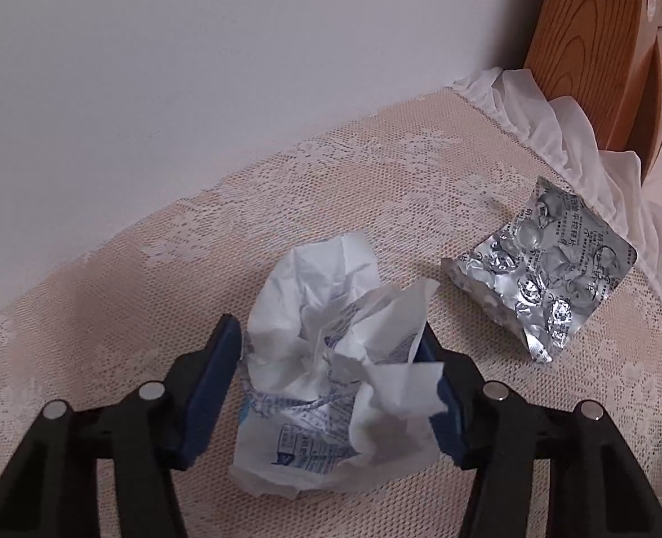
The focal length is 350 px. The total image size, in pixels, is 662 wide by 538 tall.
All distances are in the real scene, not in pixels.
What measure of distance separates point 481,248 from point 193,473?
0.570 ft

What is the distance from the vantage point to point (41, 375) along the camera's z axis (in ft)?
0.430

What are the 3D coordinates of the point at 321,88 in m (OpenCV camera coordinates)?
(-0.005, -0.105, 0.183)

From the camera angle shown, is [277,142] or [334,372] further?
[277,142]

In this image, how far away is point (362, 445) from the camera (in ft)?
0.298

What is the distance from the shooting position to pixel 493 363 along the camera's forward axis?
0.474 feet

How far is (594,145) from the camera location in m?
0.196

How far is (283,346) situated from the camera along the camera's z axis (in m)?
0.113

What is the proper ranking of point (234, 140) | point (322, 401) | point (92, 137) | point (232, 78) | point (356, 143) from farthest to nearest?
point (356, 143) > point (234, 140) > point (232, 78) > point (92, 137) > point (322, 401)

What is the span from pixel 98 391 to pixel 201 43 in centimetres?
16.9

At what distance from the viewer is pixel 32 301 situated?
0.150m

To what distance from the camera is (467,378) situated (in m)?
0.085

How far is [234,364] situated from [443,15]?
23.9 cm

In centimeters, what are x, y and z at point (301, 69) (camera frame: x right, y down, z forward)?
(-1.6, -10.7, 16.5)

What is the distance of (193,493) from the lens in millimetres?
115

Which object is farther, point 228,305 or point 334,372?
point 228,305

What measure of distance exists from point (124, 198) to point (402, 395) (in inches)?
6.49

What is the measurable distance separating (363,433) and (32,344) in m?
0.183

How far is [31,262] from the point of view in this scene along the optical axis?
5.67 inches

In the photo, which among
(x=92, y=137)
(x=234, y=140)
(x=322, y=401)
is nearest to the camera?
(x=322, y=401)

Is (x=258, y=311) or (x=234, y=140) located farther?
(x=234, y=140)

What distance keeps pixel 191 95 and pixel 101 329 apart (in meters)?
0.125

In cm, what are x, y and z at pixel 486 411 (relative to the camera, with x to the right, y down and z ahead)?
(3.8, 3.5, 7.4)
